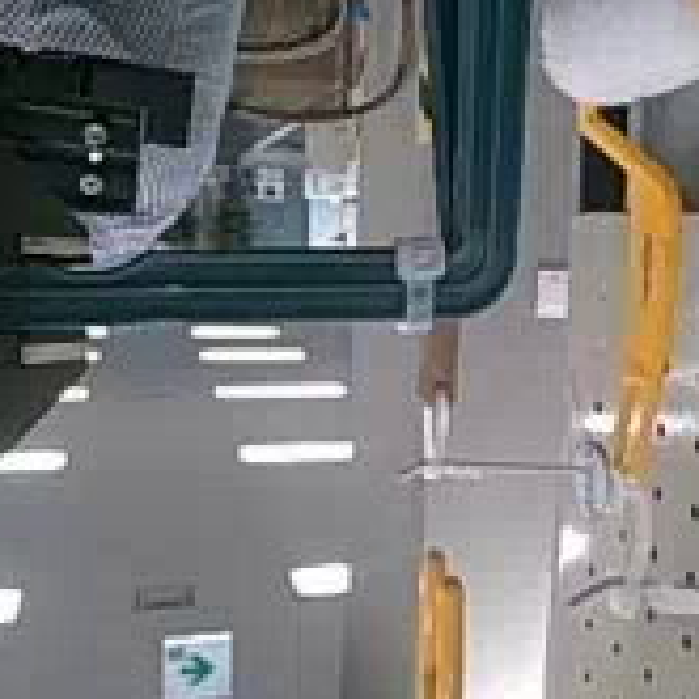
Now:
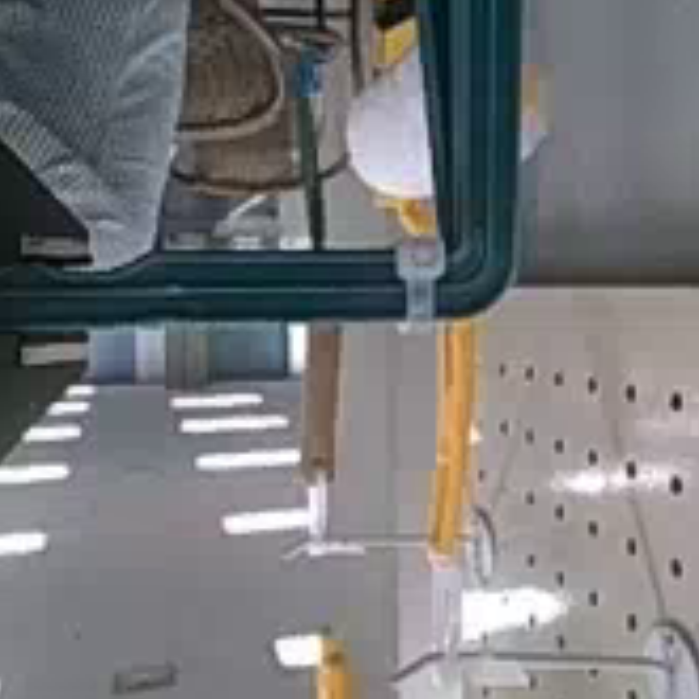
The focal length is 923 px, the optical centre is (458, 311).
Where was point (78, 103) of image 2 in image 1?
[145, 12]
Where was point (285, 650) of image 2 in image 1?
[303, 578]
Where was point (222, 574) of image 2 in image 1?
[239, 502]
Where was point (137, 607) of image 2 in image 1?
[156, 530]
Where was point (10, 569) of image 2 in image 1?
[28, 486]
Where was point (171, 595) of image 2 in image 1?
[189, 519]
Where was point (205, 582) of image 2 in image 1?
[223, 509]
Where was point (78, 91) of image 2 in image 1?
out of view
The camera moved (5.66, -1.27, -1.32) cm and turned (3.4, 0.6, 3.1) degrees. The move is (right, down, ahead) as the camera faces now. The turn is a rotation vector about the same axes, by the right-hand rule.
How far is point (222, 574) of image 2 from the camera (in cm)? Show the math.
Match in image 1: (239, 502)
Lens distortion: small
With the camera's turn undone = (239, 502) rotated by (-3.4, -0.6, -3.1) degrees = (238, 573)
Shift in x = 238 - 222 = 16 px
Pixels from centre = 238 - 458 = -220 px
Depth = (focal length * move right - pixels from centre * move ahead) / shift = (923 * 5.66 - (-220) * (-1.32)) / 16 = (5224.18 - 290.4) / 16 = 4933.78 / 16 = 308.4 cm
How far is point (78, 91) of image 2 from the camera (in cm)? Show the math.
Match in image 1: out of view, so can't triangulate
Estimated depth: about 105.7 cm
